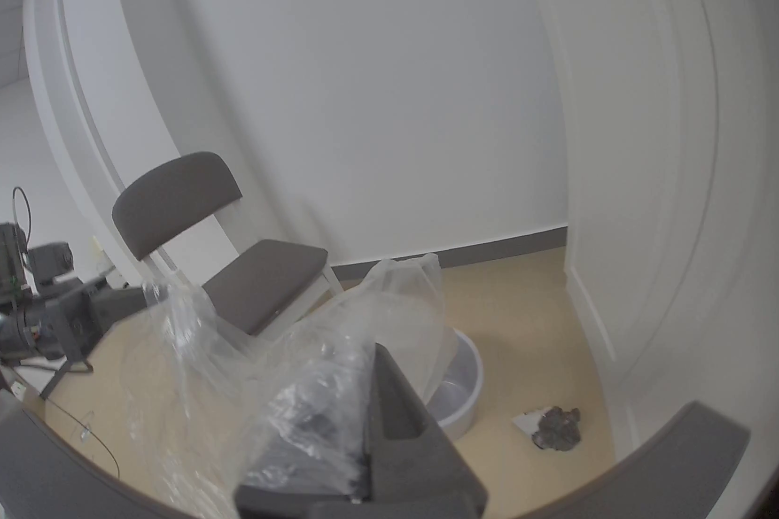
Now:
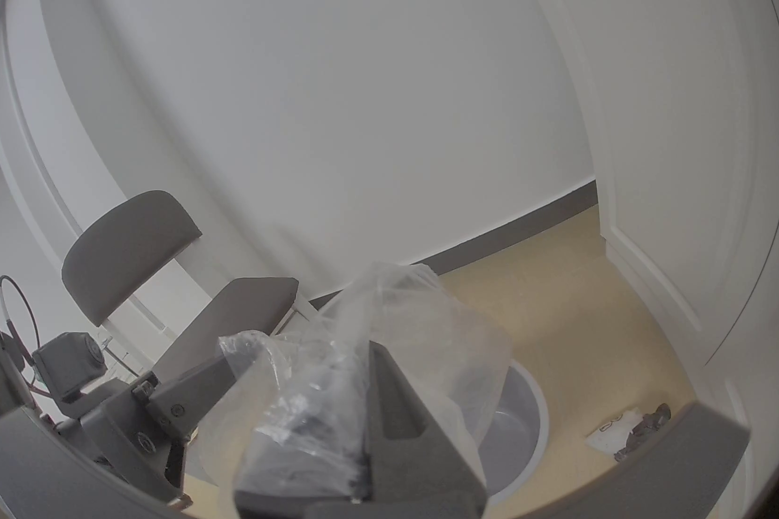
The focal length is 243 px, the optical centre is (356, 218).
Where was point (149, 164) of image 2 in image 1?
[200, 125]
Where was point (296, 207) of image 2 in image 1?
[323, 189]
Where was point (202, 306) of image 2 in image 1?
[229, 260]
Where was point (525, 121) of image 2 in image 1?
[527, 165]
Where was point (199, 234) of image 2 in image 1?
[240, 196]
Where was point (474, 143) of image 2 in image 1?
[481, 172]
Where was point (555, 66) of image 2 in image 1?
[564, 126]
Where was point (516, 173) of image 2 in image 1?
[509, 203]
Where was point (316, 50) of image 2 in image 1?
[371, 65]
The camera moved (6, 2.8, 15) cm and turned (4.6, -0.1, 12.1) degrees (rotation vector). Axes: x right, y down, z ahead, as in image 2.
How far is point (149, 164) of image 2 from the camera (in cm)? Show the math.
Match in image 1: (200, 125)
Lens distortion: too large to triangulate
Depth by eye ~ 64.3 cm
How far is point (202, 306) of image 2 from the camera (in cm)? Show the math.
Match in image 1: (229, 260)
Lens distortion: too large to triangulate
Depth by eye ~ 71.4 cm
